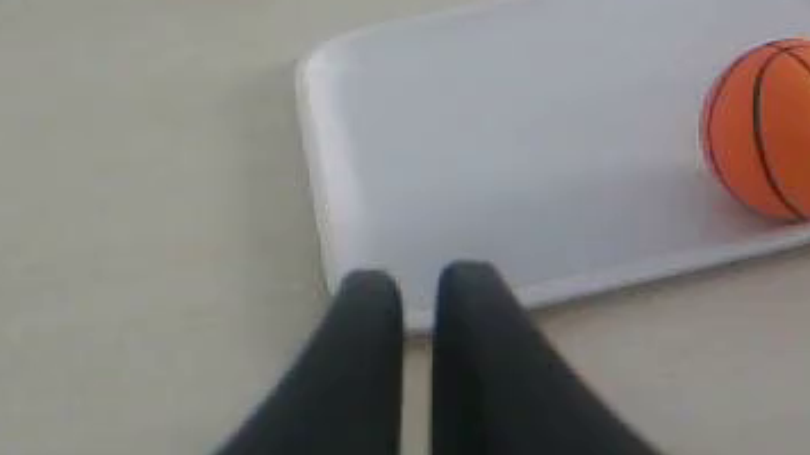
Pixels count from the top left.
**In which direction and by how much should the end effector translate sideways to align with the white tray located at 533,126? Tell me briefly.**
Approximately 4.6 cm right.

